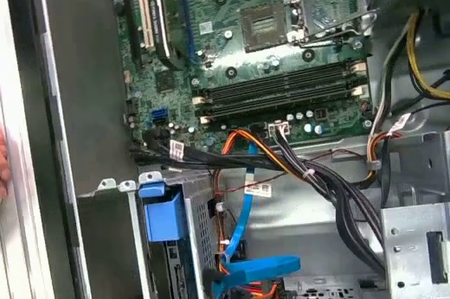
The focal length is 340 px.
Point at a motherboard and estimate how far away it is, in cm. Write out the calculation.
Location: (262, 54)
Endpoints: (122, 62), (365, 62)
Span in pixels = 365 − 122 = 243 px
Actual span ≈ 24.6 cm
Depth = focal length × actual span ÷ span in pixels = 340 × 24.6 ÷ 243 = 34.4 cm
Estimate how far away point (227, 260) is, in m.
0.29
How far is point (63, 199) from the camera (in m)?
0.24
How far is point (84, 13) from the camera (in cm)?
30.8
